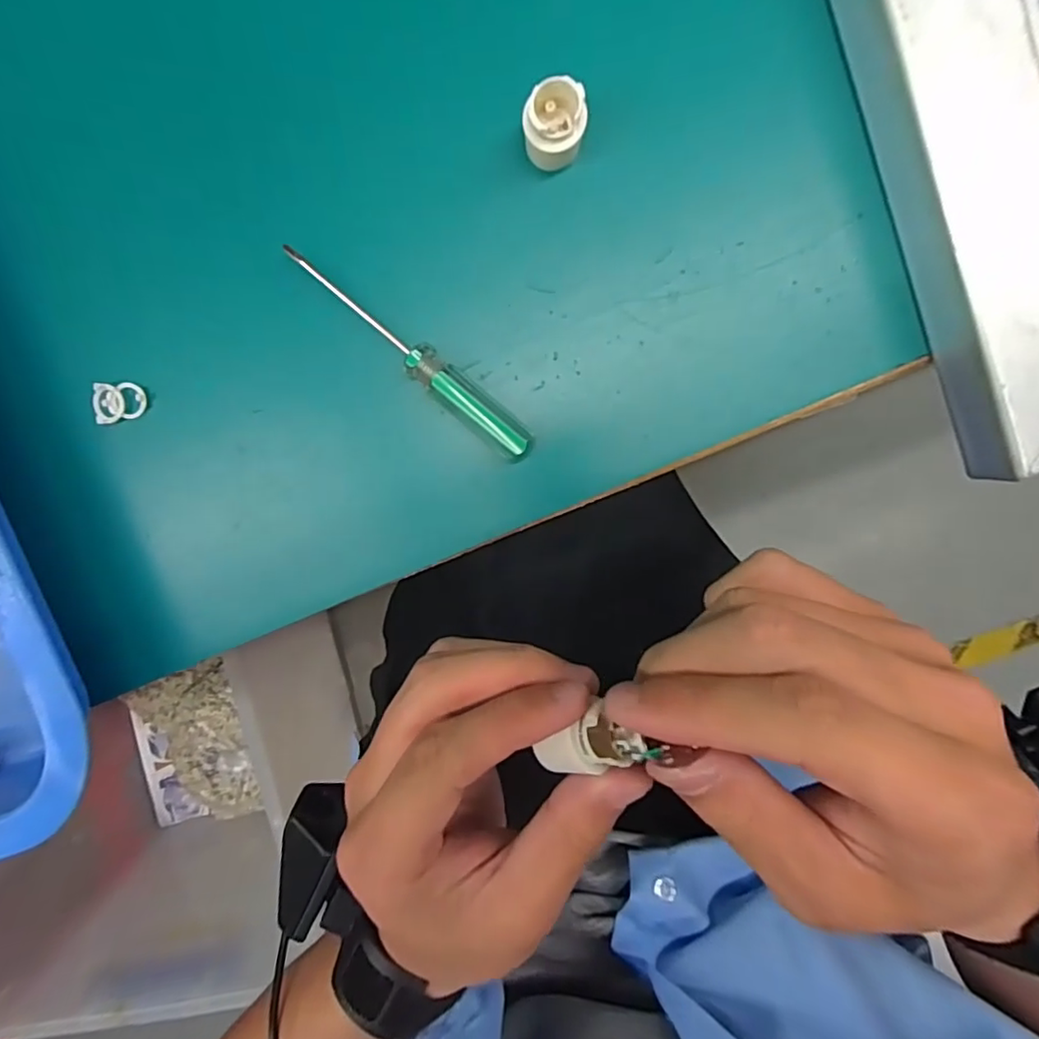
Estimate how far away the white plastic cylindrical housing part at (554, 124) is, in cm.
20.1
